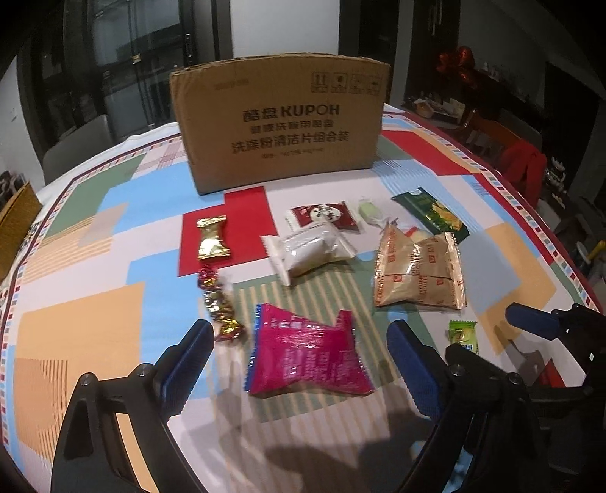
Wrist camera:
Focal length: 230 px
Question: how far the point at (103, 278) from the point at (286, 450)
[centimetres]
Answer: ~23.0 cm

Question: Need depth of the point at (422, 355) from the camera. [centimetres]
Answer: ~7.4 cm

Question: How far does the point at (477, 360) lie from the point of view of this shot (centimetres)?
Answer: ~6.3 cm

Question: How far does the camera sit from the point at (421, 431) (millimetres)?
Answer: ~105 mm

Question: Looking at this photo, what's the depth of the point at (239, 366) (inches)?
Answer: ~5.4 in

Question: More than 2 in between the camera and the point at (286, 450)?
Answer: yes

